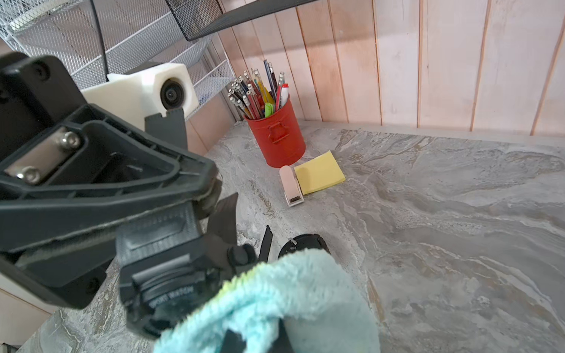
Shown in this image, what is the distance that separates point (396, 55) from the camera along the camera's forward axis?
0.45m

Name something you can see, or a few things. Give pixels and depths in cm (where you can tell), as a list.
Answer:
- stapler (290, 186): 44.6 cm
- black sport watch (160, 286)
- teal fluffy cloth (305, 305)
- red pen cup (276, 136): 49.4 cm

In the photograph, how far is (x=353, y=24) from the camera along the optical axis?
459 millimetres

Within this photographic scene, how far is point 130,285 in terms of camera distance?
82 millimetres

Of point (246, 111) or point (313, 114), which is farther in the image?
point (313, 114)

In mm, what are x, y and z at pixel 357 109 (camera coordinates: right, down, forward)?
(157, -134, 562)

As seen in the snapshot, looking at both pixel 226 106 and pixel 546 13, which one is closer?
pixel 546 13

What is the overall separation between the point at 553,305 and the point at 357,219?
19.7cm

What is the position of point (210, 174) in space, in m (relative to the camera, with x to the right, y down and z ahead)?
(-0.028, -0.001, 0.097)

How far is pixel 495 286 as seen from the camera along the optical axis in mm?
284

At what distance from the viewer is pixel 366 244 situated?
360 mm

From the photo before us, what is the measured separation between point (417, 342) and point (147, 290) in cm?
28.6

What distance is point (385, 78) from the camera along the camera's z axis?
1.600ft

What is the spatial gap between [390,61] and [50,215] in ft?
1.66

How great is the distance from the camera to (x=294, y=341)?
7.9 centimetres

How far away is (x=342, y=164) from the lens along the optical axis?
482 millimetres

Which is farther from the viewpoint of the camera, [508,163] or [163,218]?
[508,163]

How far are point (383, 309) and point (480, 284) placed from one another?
100mm
